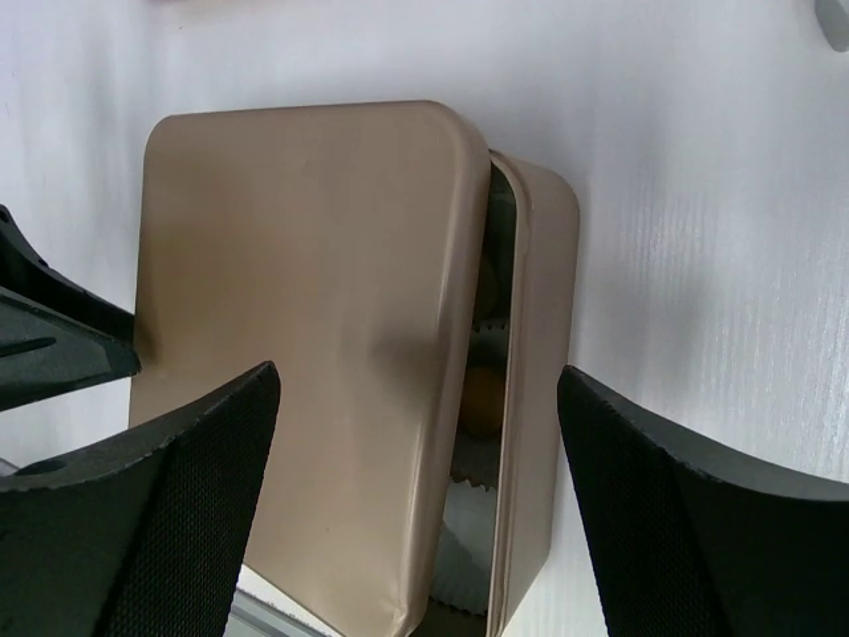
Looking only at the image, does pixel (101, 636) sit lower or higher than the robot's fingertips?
lower
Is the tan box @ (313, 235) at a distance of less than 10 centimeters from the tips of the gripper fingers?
yep
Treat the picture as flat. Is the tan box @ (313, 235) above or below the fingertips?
above
